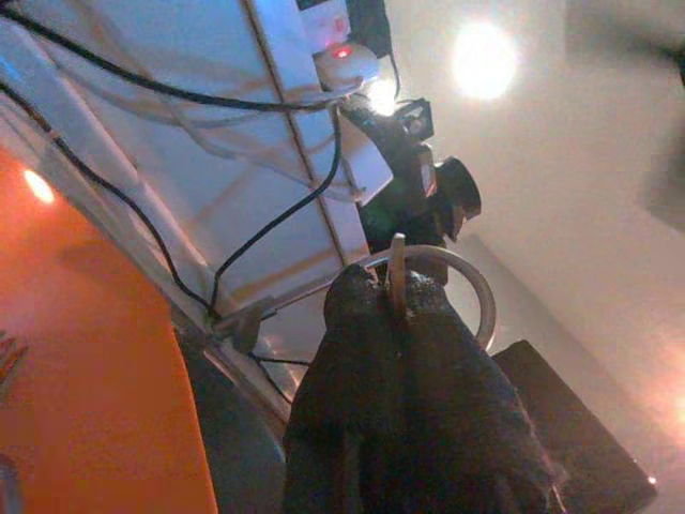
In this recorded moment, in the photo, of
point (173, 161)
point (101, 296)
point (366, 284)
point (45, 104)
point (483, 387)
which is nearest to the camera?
point (483, 387)

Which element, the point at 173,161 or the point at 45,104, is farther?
the point at 173,161

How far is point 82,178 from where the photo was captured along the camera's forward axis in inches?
14.96

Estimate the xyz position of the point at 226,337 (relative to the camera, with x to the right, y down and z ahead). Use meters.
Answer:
(-0.147, 0.094, 0.538)

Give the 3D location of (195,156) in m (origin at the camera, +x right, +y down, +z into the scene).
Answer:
(-0.149, -0.104, 0.430)

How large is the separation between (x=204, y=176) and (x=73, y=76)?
140 millimetres

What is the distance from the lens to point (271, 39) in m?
0.364

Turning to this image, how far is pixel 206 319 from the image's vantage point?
21.23 inches

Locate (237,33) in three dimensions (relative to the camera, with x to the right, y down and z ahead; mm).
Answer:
(-89, -187, 352)

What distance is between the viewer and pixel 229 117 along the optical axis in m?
0.403

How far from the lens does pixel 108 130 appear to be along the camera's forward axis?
0.387 meters

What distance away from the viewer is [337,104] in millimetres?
460

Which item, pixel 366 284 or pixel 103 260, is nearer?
pixel 366 284

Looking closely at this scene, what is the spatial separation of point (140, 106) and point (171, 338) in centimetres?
23.7

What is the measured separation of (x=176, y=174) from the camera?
0.438 m

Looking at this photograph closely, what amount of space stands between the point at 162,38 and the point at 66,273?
0.725 ft

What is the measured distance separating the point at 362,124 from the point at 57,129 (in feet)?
0.956

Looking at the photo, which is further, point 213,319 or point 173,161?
point 213,319

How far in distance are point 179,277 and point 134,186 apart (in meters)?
0.121

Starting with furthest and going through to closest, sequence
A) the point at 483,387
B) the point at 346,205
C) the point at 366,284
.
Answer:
the point at 346,205 > the point at 366,284 > the point at 483,387

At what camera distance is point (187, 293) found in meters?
0.517

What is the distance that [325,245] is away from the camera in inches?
22.98
